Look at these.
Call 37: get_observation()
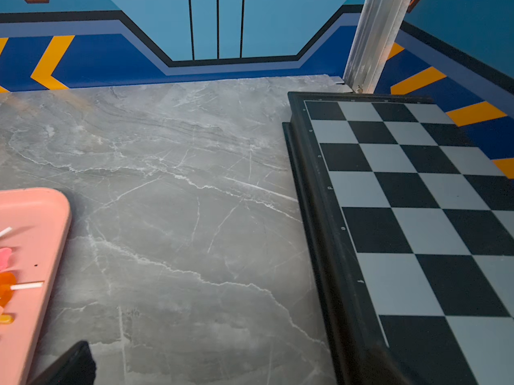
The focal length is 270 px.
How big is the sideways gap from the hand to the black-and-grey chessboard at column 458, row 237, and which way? right by 14.7 cm
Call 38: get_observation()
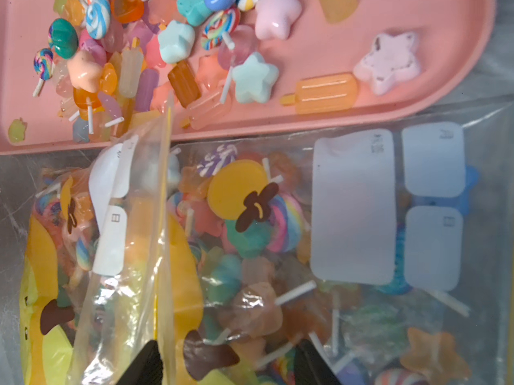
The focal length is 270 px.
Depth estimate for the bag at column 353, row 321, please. 12.0 cm
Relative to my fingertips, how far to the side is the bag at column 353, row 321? right by 5.4 cm
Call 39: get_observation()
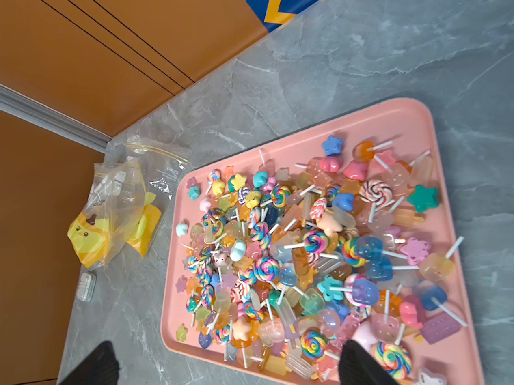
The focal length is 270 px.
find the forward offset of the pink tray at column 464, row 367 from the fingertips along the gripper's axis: 7.0 cm
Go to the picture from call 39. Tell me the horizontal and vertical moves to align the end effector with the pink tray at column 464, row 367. right by 17.7 cm, down by 10.9 cm
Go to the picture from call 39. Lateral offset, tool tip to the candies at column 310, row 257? right by 8.2 cm
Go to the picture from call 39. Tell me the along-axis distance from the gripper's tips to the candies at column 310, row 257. 16.0 cm
